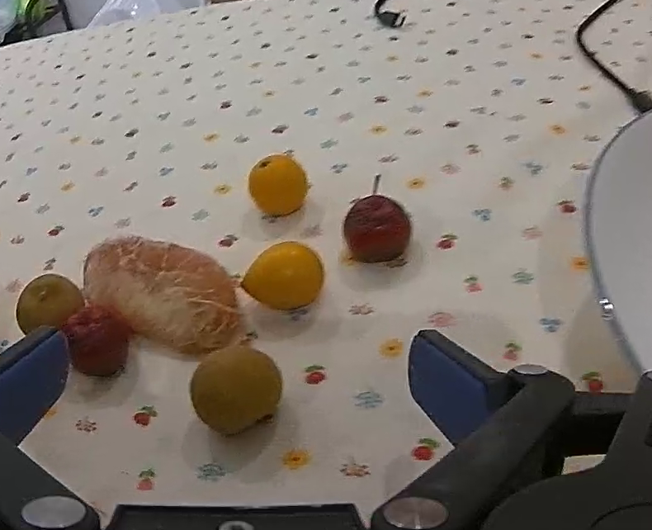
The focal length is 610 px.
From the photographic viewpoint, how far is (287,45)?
1.311ft

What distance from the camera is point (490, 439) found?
0.256ft

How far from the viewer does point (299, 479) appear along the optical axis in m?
0.170

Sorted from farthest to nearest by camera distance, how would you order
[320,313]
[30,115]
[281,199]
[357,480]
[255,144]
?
1. [30,115]
2. [255,144]
3. [281,199]
4. [320,313]
5. [357,480]

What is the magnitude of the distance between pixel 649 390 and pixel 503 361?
106mm

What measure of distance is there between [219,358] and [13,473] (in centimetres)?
12.2

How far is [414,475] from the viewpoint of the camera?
16.6cm

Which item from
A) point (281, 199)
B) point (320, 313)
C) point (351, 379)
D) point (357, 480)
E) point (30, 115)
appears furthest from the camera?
point (30, 115)

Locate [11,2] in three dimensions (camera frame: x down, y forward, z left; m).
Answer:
(-0.784, 1.560, 0.937)

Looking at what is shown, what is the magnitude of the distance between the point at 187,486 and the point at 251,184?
133 mm

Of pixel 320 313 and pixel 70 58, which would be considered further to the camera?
pixel 70 58

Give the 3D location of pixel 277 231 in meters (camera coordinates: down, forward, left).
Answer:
(-0.014, 0.257, 0.020)

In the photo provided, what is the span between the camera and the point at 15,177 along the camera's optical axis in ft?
1.053

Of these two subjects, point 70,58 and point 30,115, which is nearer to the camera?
point 30,115

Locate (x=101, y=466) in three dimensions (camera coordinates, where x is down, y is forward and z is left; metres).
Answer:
(0.065, 0.178, 0.068)

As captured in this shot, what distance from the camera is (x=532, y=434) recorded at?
7.9cm

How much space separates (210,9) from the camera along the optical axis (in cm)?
48.8

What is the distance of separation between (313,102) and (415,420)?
0.207 metres

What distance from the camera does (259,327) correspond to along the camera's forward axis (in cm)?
21.7

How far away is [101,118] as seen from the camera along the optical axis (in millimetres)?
356

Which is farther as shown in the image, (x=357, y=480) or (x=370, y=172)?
(x=370, y=172)

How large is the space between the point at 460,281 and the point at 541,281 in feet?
0.100

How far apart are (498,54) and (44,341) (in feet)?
1.057
